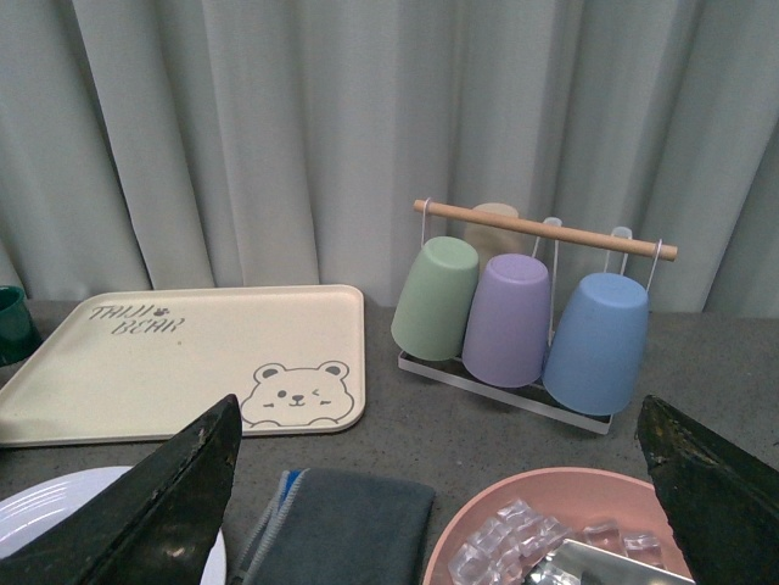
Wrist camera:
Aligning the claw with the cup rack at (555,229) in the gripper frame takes 149 mm right and 105 mm down.
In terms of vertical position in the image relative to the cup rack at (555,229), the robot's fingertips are further down.
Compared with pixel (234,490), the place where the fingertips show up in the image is higher.
